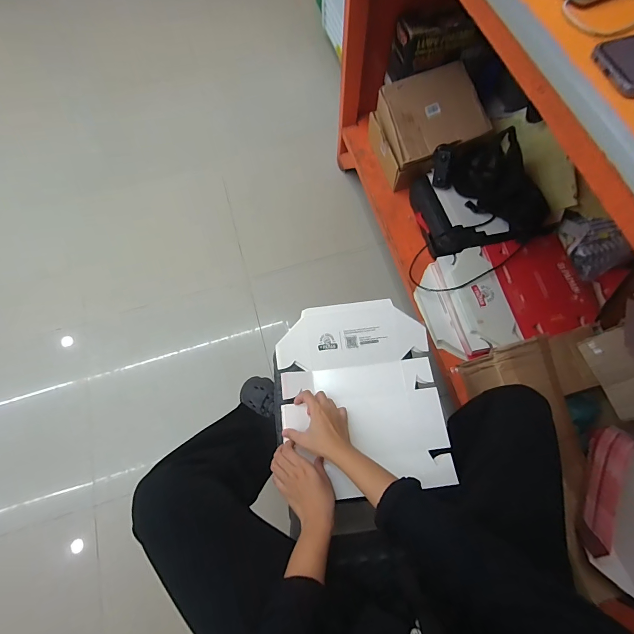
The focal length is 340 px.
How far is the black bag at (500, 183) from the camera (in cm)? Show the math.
Edge pixels: (477, 143), (520, 241)
Real size ≈ 30.8 cm
Apparent size = √((520 − 477)² + (241 − 143)²) = 107 px
Distance = focal length × real size ÷ apparent size = 340 × 30.8 ÷ 107 = 97.9 cm
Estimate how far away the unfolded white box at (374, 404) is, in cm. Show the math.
Edge pixels: (389, 299), (390, 472)
Real size ≈ 32.6 cm
Apparent size = √((390 − 389)² + (472 − 299)²) = 173 px
Distance = focal length × real size ÷ apparent size = 340 × 32.6 ÷ 173 = 64.1 cm
